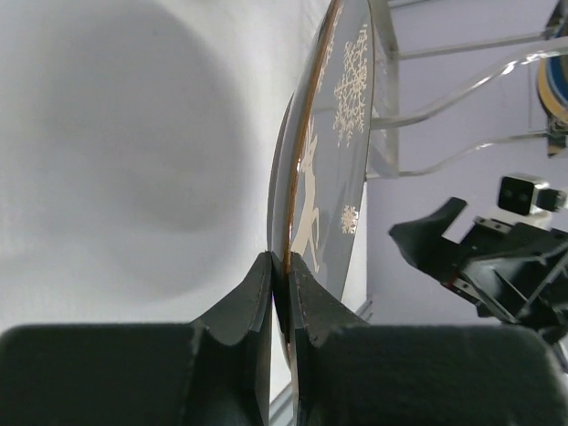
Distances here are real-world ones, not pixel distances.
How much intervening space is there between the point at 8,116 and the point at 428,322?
2.936ft

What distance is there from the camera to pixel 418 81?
82.5cm

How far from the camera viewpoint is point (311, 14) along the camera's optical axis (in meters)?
0.478

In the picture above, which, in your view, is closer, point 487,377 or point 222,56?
point 487,377

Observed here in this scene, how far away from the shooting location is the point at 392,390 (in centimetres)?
3.0

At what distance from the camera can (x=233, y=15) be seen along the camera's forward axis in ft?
0.964

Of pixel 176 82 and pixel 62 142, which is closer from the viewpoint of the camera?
pixel 62 142

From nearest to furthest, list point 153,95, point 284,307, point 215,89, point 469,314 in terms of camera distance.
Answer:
point 284,307 → point 153,95 → point 215,89 → point 469,314

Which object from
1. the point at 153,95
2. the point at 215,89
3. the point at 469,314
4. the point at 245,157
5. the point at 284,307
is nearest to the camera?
the point at 284,307

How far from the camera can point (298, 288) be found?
0.099 metres

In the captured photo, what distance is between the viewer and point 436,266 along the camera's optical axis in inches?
16.28

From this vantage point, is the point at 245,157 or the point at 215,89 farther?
the point at 245,157

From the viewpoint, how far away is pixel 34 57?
14.8 centimetres

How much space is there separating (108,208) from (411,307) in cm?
82.4

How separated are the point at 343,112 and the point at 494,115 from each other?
2.498ft

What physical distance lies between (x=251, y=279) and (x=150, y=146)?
5.35 inches

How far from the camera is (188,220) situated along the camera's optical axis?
0.791 feet

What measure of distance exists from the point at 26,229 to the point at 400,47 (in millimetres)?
872

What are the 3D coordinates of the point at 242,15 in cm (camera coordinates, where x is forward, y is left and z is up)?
(30.8, 3.6, 17.0)

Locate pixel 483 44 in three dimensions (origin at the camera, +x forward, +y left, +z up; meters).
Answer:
(0.741, -0.416, 0.352)

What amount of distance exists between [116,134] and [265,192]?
6.91 inches

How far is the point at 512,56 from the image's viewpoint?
0.359 meters

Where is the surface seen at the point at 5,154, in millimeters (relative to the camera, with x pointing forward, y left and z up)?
(138, 109, 23)
